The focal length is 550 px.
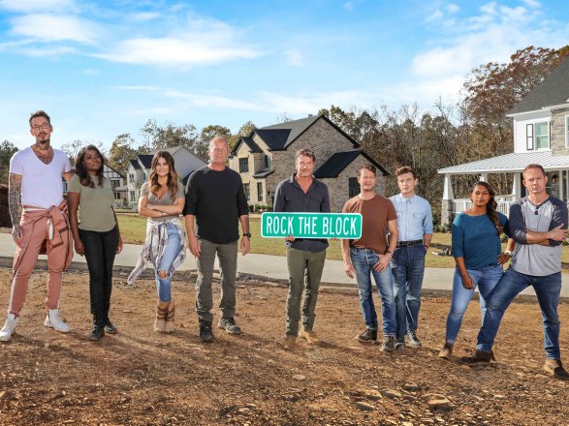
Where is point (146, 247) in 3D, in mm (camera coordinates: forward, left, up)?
(6362, 1579, -395)

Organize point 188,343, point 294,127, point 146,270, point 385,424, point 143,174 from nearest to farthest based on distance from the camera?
point 385,424 < point 188,343 < point 146,270 < point 294,127 < point 143,174

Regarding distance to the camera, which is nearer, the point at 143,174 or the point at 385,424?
the point at 385,424

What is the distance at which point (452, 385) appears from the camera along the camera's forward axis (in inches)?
195

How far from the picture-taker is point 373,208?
5.89 meters

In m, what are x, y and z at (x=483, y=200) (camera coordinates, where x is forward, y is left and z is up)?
(5.52, -1.98, 0.12)

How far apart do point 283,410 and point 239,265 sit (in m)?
7.74

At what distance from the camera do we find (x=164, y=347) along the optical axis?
5979mm

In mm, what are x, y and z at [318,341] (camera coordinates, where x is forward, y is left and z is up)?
(6164, -377, -1427)

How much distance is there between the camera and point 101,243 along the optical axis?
6299 millimetres

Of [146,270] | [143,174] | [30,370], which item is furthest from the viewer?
[143,174]

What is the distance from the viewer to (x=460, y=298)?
5685 mm

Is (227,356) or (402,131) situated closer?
(227,356)

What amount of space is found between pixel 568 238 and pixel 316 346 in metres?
17.1

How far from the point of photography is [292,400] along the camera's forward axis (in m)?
4.53

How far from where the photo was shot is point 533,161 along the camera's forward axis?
87.5ft

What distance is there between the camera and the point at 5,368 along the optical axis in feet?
17.1

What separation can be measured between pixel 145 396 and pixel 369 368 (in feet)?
7.00

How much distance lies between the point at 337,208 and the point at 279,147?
6.68 m

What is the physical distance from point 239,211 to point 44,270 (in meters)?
6.72

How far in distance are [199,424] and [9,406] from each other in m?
1.58

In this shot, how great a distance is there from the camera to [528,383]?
503 cm
